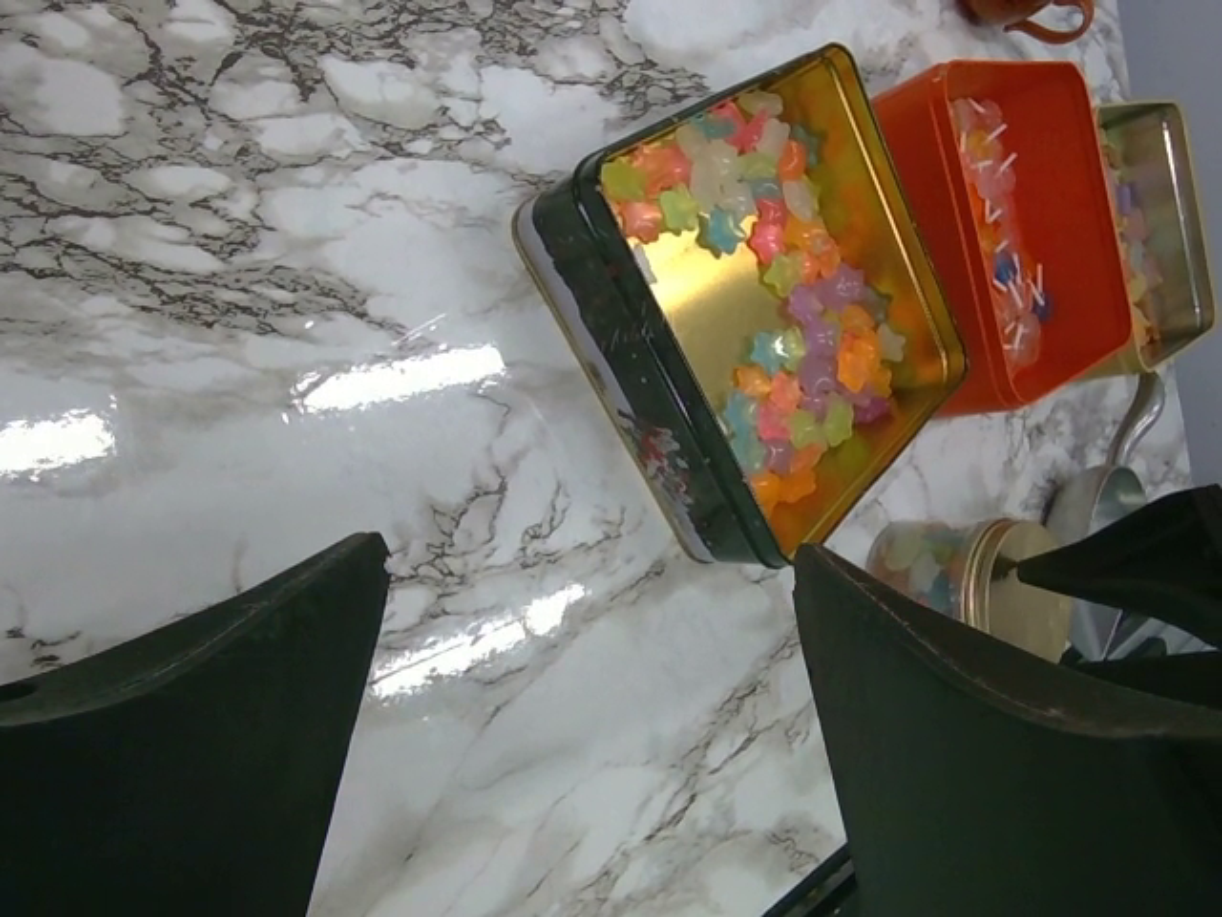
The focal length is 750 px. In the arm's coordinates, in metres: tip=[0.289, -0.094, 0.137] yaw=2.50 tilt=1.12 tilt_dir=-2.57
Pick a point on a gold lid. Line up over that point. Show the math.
Gold lid: pixel (1024, 616)
Where the gripper would land: (383, 562)
Offset right in the picture ≈ 0.294 m
Offset up in the picture ≈ -0.025 m
Picture right, in the arm's axes = (cos(yaw), sin(yaw)) = (cos(2.50), sin(2.50)) = (-0.801, 0.598)
Picture up, in the arm's axes = (-sin(yaw), cos(yaw)) = (-0.598, -0.801)
Move = offset right * picture right + offset up * picture up = 0.294 * (-0.801, 0.598) + (-0.025) * (-0.598, -0.801) = (-0.221, 0.196) m
Goal = tip + move = (0.289, -0.094) + (-0.221, 0.196) = (0.068, 0.102) m
Length of the move = sqrt((-0.221)^2 + 0.196^2) = 0.295 m
Already lined up (within 0.02 m)? 0.295 >= 0.02, so no
